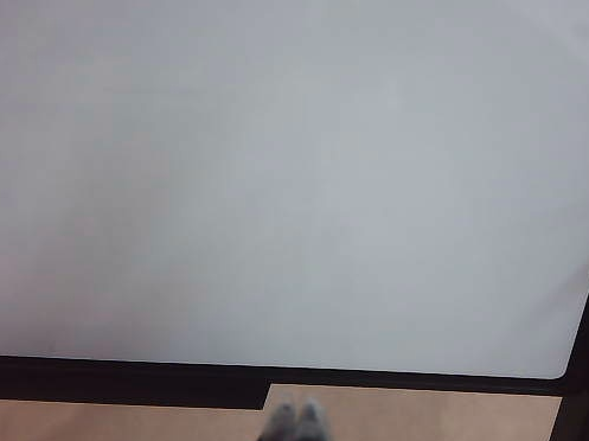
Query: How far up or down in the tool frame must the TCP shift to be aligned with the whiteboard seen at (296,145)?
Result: You'd move 0.050m down.
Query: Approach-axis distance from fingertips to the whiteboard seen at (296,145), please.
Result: 0.219m from the fingertips.
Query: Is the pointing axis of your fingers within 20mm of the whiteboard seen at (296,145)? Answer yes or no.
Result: no
